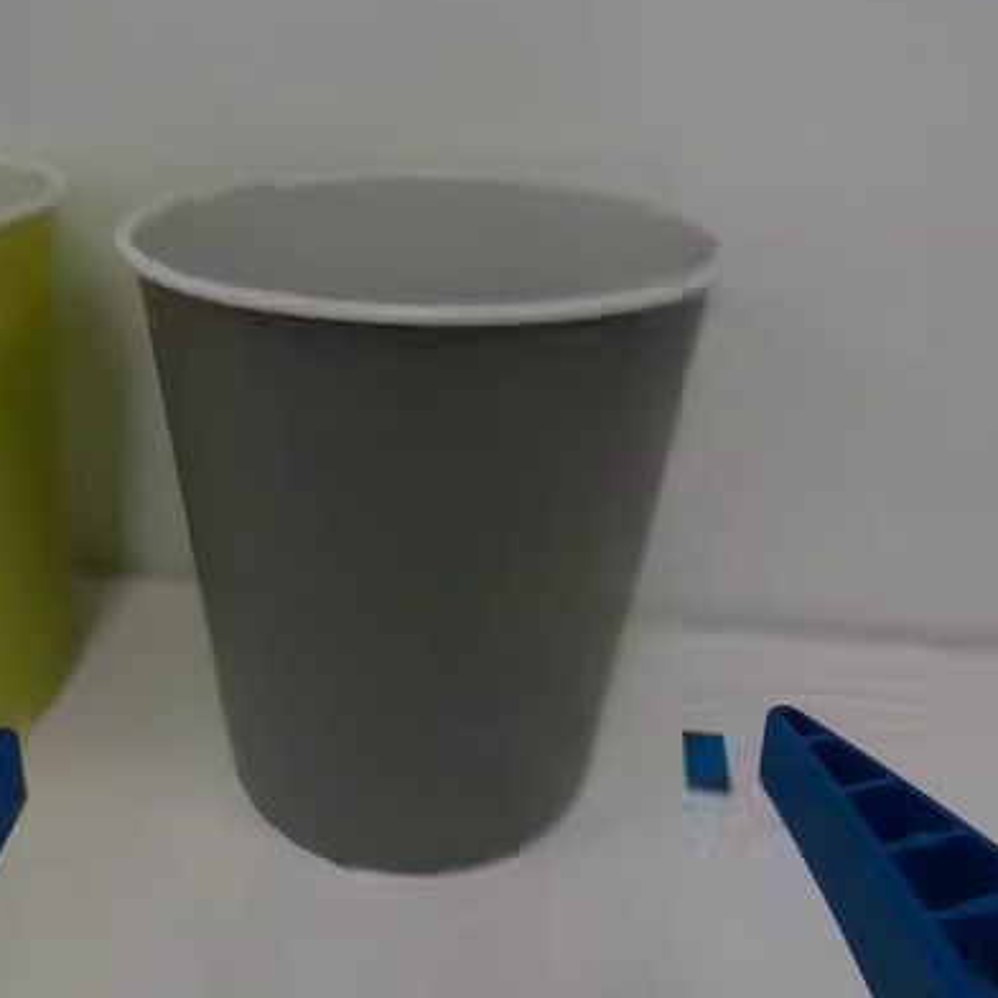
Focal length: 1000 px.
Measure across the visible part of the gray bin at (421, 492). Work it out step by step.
Physical size: about 27.7 cm
Opposite edges: (416, 182), (416, 869)
Size in pixels = 869 - 182 = 687 px
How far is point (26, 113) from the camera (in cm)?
44.6
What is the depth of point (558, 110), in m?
0.422
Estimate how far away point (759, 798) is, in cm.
42.2
